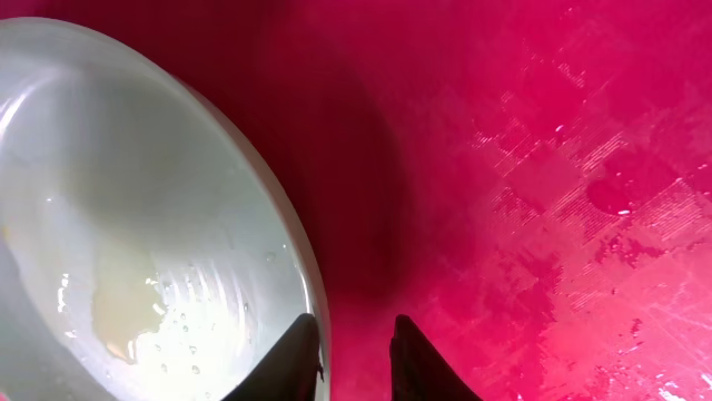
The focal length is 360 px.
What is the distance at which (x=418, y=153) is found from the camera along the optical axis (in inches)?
3.86

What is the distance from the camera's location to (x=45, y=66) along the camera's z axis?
0.125 meters

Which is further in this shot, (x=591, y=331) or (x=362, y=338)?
(x=362, y=338)

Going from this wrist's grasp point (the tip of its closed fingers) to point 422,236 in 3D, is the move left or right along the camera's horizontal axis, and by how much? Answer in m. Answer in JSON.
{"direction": "right", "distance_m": 0.020}

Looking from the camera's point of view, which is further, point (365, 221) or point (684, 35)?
point (365, 221)

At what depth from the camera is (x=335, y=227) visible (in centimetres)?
11.3

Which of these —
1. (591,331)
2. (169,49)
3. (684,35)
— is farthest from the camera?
(169,49)

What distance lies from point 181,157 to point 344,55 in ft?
0.210

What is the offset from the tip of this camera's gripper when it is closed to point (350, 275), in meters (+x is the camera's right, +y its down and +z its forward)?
(0.000, -0.010, 0.021)

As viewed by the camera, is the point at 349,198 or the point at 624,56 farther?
the point at 349,198

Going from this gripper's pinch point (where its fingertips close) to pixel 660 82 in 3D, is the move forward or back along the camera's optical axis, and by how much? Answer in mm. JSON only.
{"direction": "back", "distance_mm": 18}

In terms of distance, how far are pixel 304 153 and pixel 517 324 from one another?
0.259 ft

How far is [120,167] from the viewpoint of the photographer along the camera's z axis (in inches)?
5.10

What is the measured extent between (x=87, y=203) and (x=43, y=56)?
0.053 m

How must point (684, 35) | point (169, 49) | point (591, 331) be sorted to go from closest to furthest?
point (684, 35) → point (591, 331) → point (169, 49)

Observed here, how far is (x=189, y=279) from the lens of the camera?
0.134 meters

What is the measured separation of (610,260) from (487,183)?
0.114ft

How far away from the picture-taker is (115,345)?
0.155 m

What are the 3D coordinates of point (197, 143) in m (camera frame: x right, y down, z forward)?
(-0.050, -0.018, 0.117)

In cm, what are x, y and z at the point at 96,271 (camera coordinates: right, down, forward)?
(-10.6, 3.0, 14.7)

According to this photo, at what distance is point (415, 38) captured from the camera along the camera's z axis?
0.299ft

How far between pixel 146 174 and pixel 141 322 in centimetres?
6.4

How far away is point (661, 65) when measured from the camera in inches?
2.98

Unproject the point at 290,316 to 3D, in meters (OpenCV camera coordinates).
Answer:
(-0.021, 0.040, 0.123)

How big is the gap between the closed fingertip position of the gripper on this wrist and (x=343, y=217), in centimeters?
3.4

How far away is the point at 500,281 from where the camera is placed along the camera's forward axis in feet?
0.325

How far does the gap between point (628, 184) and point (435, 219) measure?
4.6 centimetres
